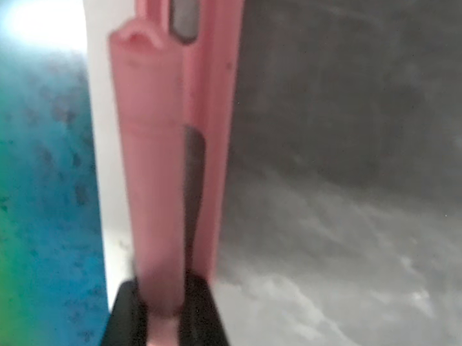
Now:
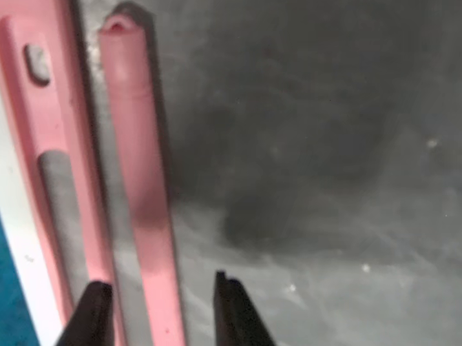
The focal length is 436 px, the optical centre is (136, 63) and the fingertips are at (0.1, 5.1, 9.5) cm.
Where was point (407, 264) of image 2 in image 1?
out of view
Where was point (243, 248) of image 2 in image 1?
[380, 248]
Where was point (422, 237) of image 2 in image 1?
out of view
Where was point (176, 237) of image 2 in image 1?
[300, 231]
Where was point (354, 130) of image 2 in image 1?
out of view
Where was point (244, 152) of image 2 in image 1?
[419, 140]
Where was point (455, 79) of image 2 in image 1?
out of view
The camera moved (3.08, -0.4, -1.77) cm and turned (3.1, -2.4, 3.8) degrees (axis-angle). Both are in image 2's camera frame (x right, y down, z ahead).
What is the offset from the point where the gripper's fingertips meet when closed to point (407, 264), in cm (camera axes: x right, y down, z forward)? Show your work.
Match in image 1: out of view, so can't triangulate
Depth ≈ 9.6 cm
Right of the camera ≈ 5.9 cm
Down from the camera ≈ 4.1 cm
From the fingertips = (right, down, depth) - fingertips = (5.9, 4.1, 9.6) - (0.1, 5.1, 9.5) = (5.8, -1.0, 0.1) cm
Between the fingers? no
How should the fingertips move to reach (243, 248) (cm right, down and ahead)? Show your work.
Match in image 1: (380, 248)
Lens distortion: small
With the camera's turn undone = (380, 248) rotated by (-3.1, 2.4, -3.8) degrees = (424, 264)
Shift in x = 424 - 243 = 181 px
Pixels from centre = 424 - 136 = 288 px
Depth = (focal length · move right - pixels from centre · move ahead) / shift = (436 · 3.08 - 288 · (-1.77)) / 181 = (1342.88 - (-509.76)) / 181 = 1852.64 / 181 = 10.2 cm
Right of the camera ≈ 2.5 cm
Down from the camera ≈ 4.0 cm
From the fingertips = (right, down, depth) - fingertips = (2.5, 4.0, 10.2) - (0.1, 5.1, 9.5) = (2.4, -1.1, 0.7) cm
Between the fingers? maybe
